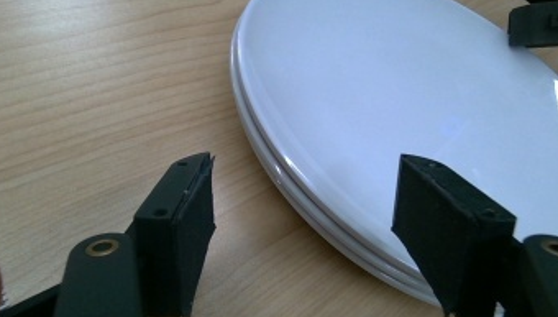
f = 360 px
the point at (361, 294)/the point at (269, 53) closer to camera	The point at (361, 294)
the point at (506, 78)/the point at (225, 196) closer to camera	The point at (225, 196)
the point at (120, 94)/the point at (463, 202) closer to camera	The point at (463, 202)
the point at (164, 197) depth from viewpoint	7.4 cm
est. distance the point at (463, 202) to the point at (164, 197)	6.1 cm
